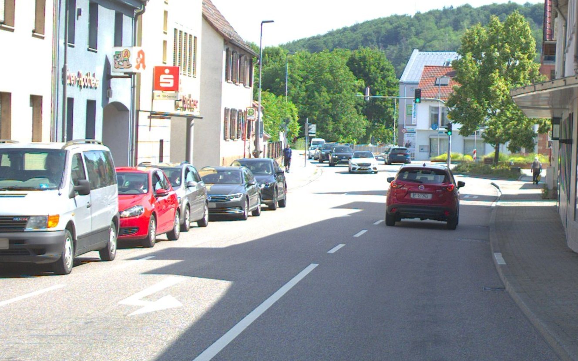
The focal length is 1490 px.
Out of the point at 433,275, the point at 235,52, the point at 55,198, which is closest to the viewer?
the point at 55,198

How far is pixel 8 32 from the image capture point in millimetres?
31655

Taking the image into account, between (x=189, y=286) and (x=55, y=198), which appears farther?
(x=55, y=198)

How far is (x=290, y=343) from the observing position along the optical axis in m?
13.2

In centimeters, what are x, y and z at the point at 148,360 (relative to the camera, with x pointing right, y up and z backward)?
(-110, -140, -1169)

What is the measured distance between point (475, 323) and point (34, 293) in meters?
5.22

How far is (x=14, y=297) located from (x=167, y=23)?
28981 mm

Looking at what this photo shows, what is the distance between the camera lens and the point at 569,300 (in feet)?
59.9

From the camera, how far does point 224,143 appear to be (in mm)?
57819

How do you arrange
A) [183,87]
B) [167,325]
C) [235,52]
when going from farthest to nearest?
[235,52], [183,87], [167,325]

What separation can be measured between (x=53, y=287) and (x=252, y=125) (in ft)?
155

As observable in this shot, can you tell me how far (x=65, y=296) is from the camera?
56.0 ft

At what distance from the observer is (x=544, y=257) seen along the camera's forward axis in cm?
2656

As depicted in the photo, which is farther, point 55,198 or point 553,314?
point 55,198

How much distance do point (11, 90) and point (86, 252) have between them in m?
11.1

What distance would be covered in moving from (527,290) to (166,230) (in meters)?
8.74

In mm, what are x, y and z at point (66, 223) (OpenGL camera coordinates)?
(-3005, -582, -20191)

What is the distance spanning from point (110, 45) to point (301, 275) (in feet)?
62.4

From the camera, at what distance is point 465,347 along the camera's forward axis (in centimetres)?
1378

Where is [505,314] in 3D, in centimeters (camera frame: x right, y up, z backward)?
(256, -158, -1762)

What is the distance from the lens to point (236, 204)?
130 feet

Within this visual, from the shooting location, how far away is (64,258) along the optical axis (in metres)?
20.4

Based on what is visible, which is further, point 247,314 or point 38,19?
point 38,19
